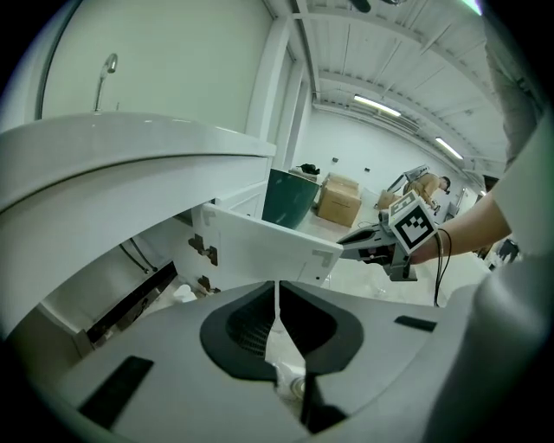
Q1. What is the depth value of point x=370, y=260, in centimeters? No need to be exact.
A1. 22

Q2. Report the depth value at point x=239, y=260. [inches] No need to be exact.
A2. 12

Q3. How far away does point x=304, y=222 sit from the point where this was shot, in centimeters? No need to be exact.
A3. 171

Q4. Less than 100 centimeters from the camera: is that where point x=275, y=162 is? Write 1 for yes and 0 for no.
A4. 0

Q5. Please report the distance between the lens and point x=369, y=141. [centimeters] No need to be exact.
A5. 341

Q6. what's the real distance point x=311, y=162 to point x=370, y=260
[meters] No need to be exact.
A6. 4.60

